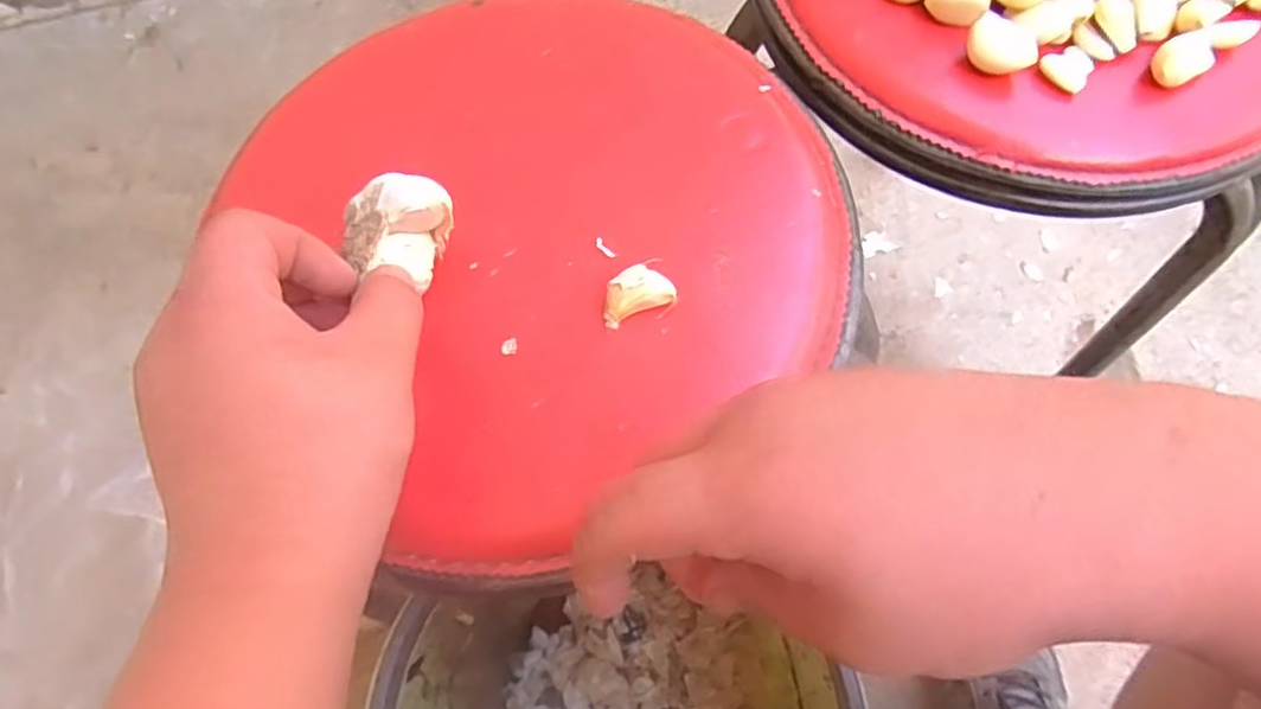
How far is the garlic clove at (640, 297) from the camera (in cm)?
29.4
